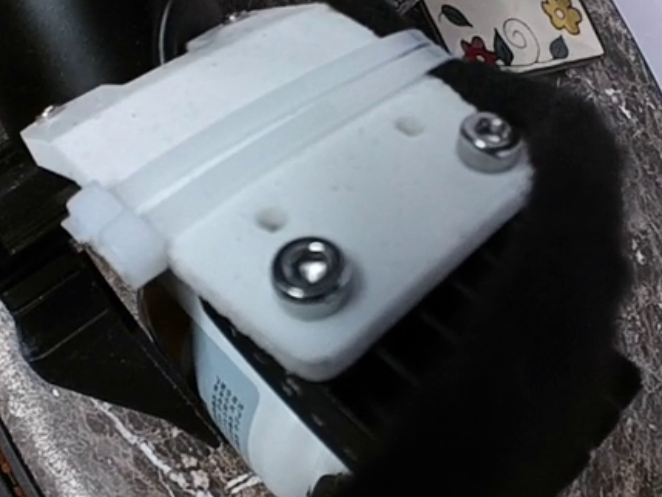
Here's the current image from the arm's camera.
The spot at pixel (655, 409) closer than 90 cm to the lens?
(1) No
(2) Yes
2
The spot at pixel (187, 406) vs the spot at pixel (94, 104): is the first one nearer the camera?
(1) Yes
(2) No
2
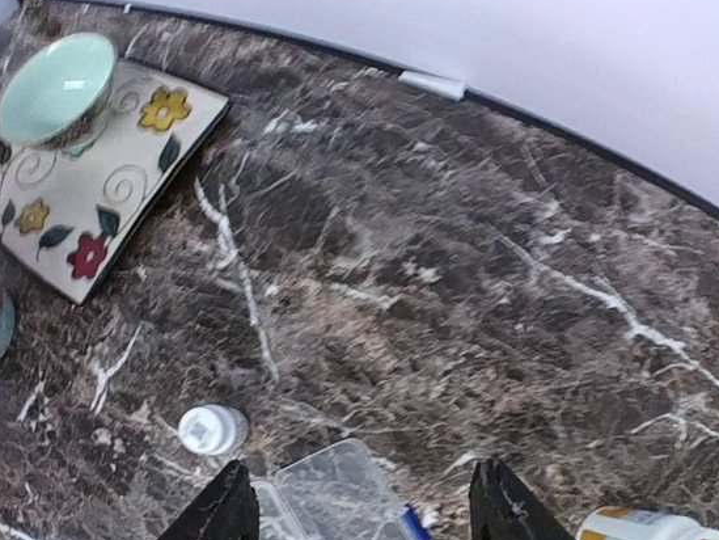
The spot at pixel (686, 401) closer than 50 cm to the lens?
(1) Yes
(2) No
1
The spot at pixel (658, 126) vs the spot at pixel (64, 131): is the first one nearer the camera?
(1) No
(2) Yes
1
